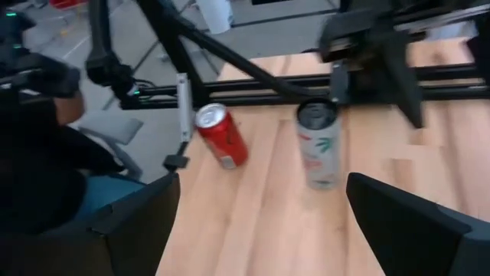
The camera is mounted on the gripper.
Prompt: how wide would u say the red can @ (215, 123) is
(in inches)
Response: 2.4 inches

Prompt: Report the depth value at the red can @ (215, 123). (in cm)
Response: 40.4 centimeters

